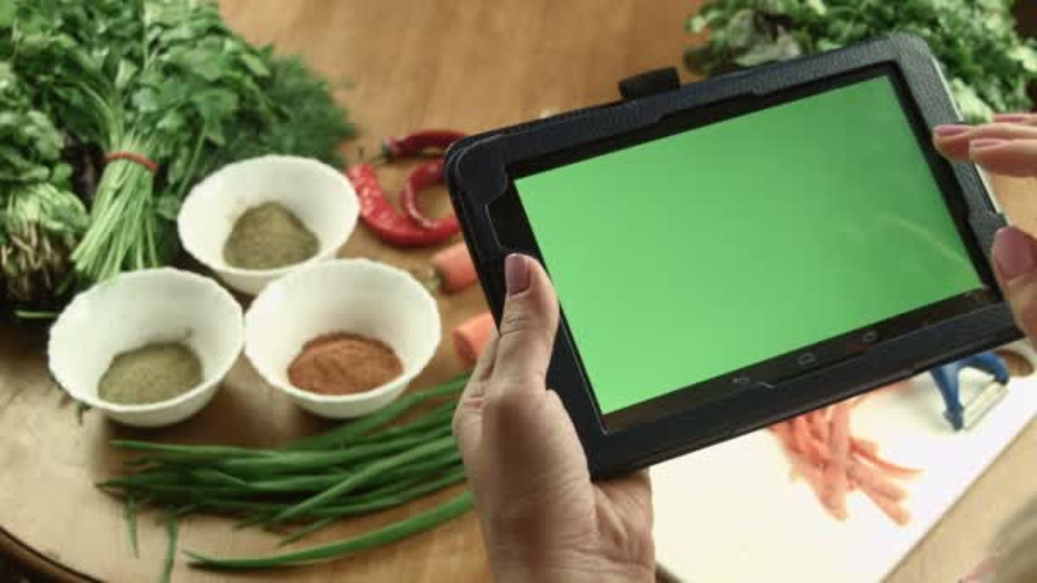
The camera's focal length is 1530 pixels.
How wide does the hand have to open to take the white ceramic bowl at (142,326) in cm? No need to be exact.
The width across the white ceramic bowl at (142,326) works out to 10 centimeters.
So how long's the black tablet case in cm? No need to be exact.
The longest side of the black tablet case is approximately 21 centimeters.
How far apart are the black tablet case at (647,111) and the tablet at (739,246) in real space, point to point in cm? No need to be exact.
distance from the black tablet case at (647,111) to the tablet at (739,246) is roughly 7 centimeters
Which lies at the greater depth: the black tablet case or the white ceramic bowl at (142,326)?
Comparing the black tablet case with the white ceramic bowl at (142,326), the object at greater depth is the white ceramic bowl.
The tablet: how long in cm? No need to be exact.
The span of the tablet along its longest direction is 21 centimeters.
